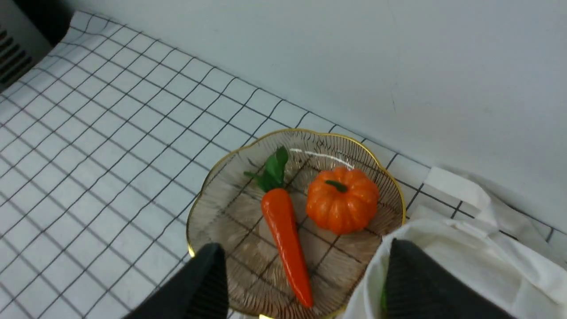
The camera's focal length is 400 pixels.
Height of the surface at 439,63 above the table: 17.8 cm.
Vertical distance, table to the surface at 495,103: 15.3 cm.
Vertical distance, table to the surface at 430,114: 10.1 cm.
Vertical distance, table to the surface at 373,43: 17.3 cm.
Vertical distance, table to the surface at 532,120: 14.9 cm.
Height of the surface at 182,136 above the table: 0.0 cm.
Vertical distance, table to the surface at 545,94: 18.4 cm.
